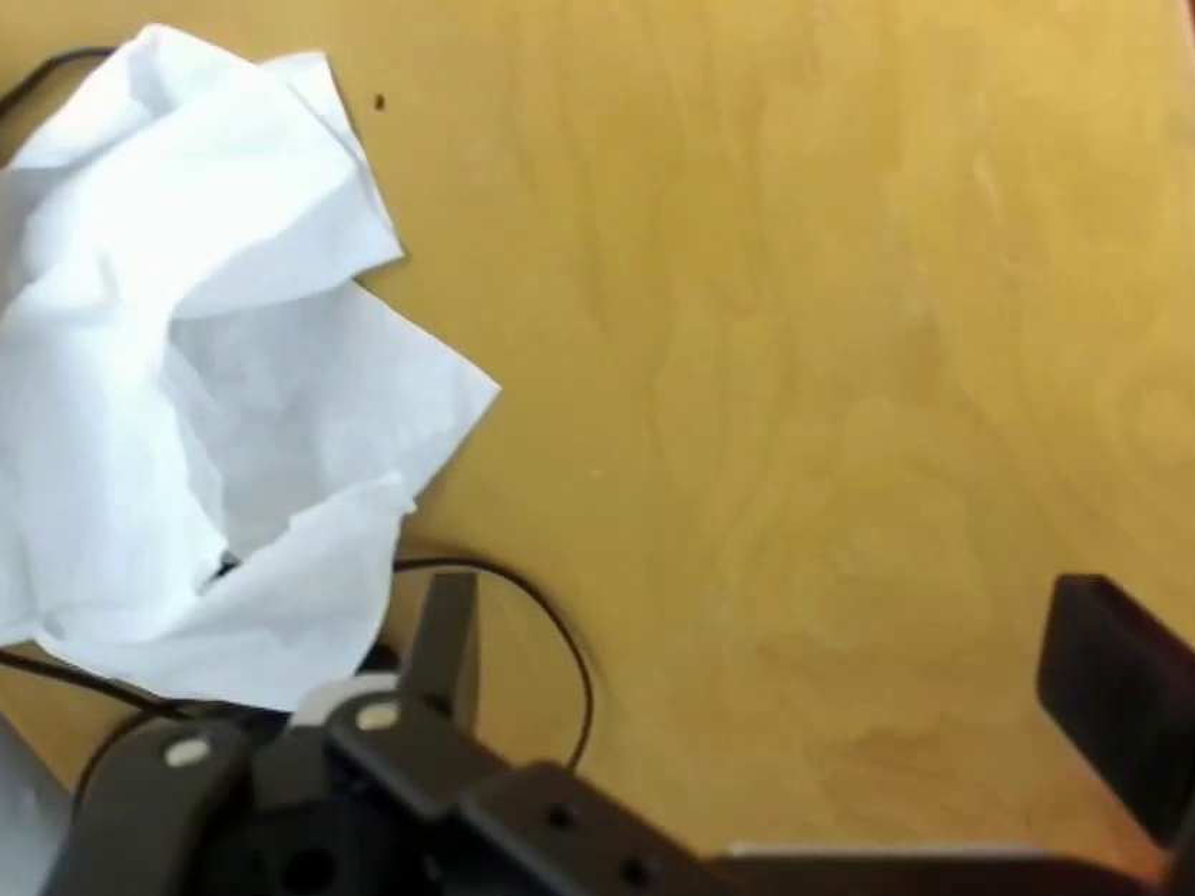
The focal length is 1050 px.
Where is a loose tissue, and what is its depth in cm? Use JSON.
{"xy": [165, 364], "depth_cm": 28.6}
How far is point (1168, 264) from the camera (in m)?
0.325
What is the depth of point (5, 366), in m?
0.303
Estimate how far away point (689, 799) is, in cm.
43.1
